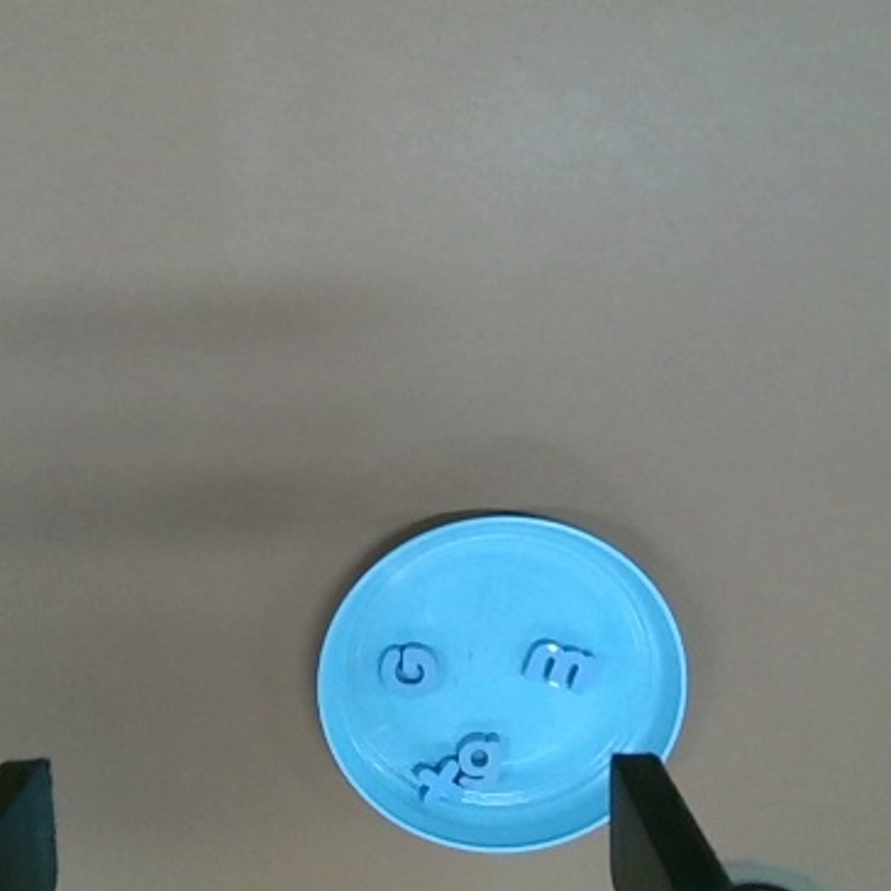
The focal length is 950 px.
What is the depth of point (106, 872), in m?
0.564
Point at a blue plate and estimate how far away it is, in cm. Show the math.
Pixel: (504, 655)
Endpoints: (378, 808), (621, 555)
Size in pixels = sqrt((621 - 378)^2 + (808 - 555)^2) = 351 px
Physical size ≈ 19.7 cm
Depth = focal length * physical size / size in pixels = 950 * 19.7 / 351 = 53.3 cm
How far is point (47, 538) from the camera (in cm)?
51.7
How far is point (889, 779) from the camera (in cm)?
53.9
